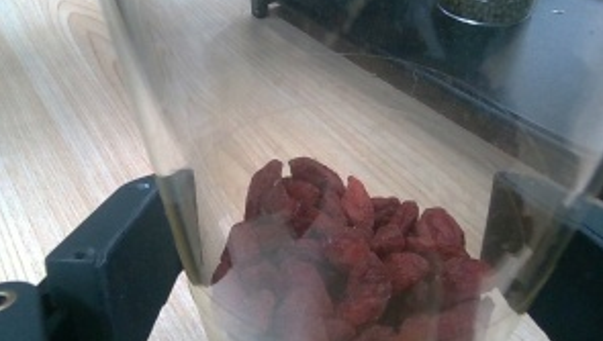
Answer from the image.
Estimate depth: the surface at (88, 125). Use cm.
21.3 centimetres
In this image, which is closer: the surface at (88, 188) or the surface at (187, 327)?
the surface at (187, 327)
the surface at (144, 276) or the surface at (88, 205) nearer to camera
the surface at (144, 276)
Range to the surface at (11, 5), in cm?
33.2 centimetres
Could you work out the distance between the surface at (187, 327) and the surface at (88, 125), in cm?
12.6 centimetres
